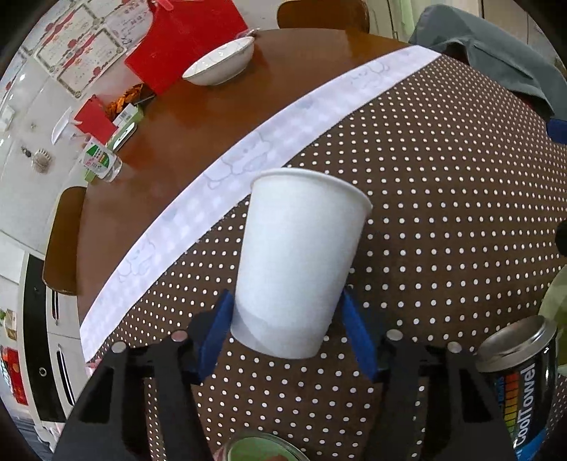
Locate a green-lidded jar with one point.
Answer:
(262, 450)

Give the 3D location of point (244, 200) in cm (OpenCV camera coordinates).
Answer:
(-3.7, -3.4, 19.7)

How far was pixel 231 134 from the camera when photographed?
248 millimetres

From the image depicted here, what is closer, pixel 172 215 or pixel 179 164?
pixel 172 215

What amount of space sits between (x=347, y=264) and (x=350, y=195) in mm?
34

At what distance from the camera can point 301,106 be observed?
0.735 feet

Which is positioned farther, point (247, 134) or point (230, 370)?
point (247, 134)

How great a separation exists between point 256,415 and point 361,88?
0.345m

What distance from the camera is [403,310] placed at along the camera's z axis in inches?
4.76

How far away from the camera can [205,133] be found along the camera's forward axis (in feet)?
0.899

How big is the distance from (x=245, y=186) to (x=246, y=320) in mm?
137

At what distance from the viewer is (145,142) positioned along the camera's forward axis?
14.66 inches

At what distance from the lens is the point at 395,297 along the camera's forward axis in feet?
0.413

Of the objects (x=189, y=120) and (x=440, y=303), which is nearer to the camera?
(x=440, y=303)

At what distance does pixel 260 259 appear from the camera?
0.327 ft

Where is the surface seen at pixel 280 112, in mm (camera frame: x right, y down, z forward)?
(-6, -149, 231)

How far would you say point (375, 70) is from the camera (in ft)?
0.703

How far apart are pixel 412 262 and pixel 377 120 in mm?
143

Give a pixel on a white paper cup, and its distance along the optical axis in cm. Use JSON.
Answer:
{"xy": [298, 255], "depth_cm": 9.4}
